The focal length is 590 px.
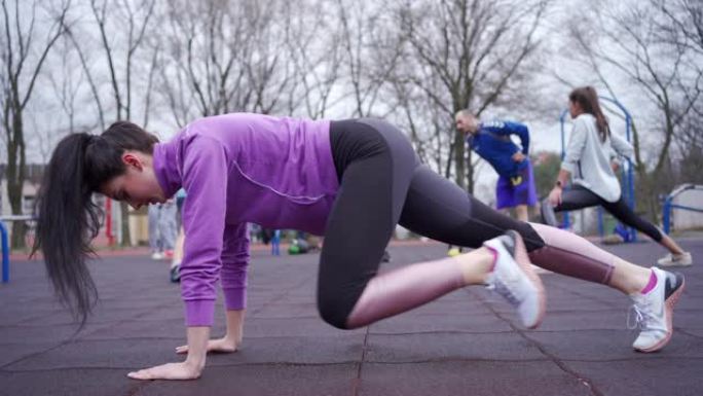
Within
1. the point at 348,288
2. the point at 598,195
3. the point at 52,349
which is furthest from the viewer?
the point at 598,195

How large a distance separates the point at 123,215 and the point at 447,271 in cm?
1927

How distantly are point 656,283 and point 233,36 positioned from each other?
19874 mm

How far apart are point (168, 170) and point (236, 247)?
574 millimetres

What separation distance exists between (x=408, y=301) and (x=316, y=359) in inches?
27.3

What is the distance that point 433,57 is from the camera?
2128cm

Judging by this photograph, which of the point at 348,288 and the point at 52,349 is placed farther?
the point at 52,349

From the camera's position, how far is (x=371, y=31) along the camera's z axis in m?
21.7

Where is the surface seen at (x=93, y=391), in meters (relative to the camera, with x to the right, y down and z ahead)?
(-0.87, 0.65, 1.97)

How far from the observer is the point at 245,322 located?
135 inches

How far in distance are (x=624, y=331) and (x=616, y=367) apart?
2.47 ft

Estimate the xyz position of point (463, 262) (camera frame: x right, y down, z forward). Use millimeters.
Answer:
(356, 207, 1879)

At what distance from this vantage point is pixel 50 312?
13.6 ft

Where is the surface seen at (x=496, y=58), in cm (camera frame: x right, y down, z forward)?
(511, -491, 2070)

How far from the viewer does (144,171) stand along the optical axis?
6.75ft

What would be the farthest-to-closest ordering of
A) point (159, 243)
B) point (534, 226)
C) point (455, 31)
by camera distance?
point (455, 31)
point (159, 243)
point (534, 226)

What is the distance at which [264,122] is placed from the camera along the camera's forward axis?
209 cm

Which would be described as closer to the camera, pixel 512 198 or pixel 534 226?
pixel 534 226

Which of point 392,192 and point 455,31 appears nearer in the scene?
point 392,192

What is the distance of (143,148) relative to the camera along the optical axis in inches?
81.6

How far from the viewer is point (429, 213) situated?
2.13m

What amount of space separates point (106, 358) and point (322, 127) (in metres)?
1.39

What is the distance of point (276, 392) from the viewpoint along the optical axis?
6.21ft
